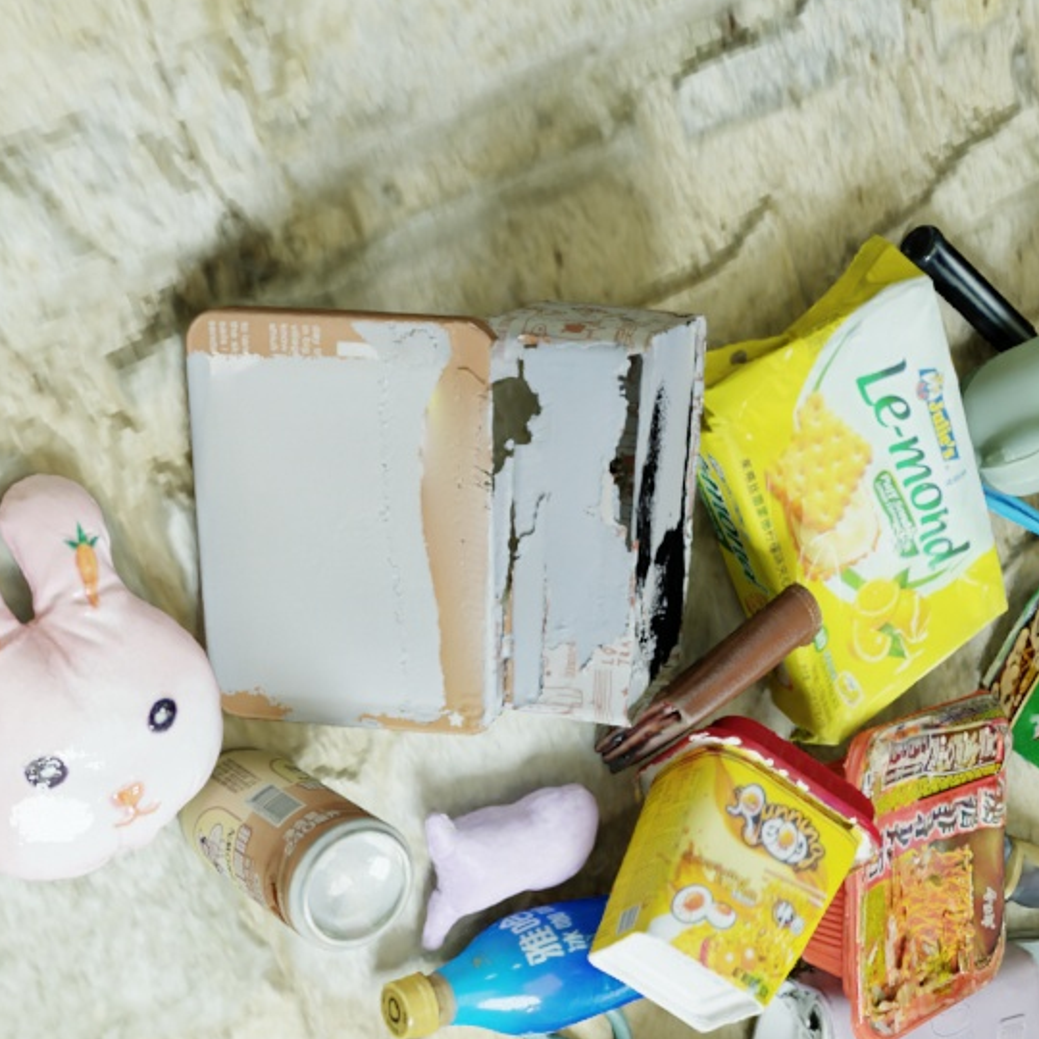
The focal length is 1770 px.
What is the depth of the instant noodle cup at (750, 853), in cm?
89.0
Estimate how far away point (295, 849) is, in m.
0.733
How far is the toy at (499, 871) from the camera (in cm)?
89.4
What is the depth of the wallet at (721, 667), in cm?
90.0
